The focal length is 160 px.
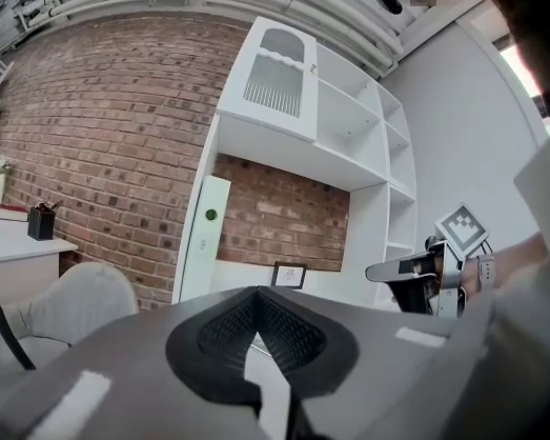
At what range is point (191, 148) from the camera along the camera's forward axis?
1.986 ft

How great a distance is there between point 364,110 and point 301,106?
406 millimetres

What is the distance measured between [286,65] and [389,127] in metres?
0.609

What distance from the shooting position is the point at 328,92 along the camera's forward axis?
547 mm

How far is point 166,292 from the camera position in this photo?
0.561 metres

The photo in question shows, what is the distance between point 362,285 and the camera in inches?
25.26

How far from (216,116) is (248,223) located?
45.3 centimetres

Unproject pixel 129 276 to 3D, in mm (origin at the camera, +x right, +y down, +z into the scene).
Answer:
(-608, 254, 501)

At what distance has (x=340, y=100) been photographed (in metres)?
0.582

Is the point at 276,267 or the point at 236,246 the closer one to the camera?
the point at 276,267

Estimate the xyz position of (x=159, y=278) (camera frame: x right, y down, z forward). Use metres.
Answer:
(-0.481, 0.257, 0.552)

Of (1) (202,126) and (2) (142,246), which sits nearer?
(2) (142,246)

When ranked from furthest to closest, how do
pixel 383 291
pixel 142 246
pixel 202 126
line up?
pixel 383 291, pixel 202 126, pixel 142 246

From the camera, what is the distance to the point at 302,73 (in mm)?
451

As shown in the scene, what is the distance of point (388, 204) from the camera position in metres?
0.604

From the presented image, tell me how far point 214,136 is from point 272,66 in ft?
1.162

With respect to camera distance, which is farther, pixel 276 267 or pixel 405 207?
pixel 405 207

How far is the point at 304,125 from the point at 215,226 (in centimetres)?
38.6

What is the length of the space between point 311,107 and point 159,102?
720 millimetres

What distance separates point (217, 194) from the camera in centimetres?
33.8

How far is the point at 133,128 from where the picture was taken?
1.625 feet

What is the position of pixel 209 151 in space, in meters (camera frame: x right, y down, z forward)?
(-0.167, -0.179, 0.366)

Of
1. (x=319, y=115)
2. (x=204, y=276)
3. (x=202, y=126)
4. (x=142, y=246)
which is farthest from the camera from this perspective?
(x=319, y=115)
